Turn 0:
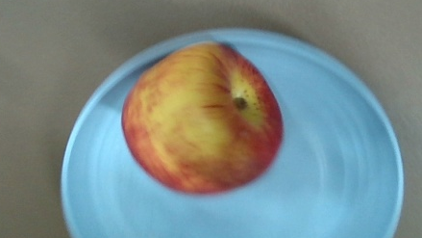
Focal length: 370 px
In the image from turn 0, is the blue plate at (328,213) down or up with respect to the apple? down
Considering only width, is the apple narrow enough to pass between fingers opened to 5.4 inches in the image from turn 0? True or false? True.
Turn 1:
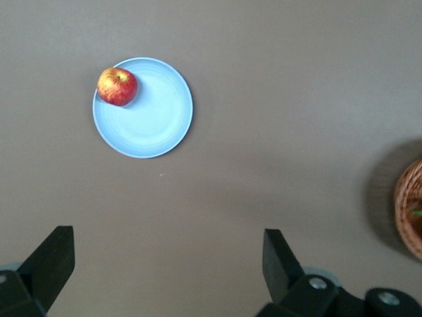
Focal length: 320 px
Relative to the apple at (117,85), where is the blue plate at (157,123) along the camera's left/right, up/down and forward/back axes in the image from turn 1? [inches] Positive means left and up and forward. [-3, -3, 3]
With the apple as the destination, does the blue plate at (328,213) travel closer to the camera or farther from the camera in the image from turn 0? closer
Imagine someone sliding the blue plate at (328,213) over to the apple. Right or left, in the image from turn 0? left
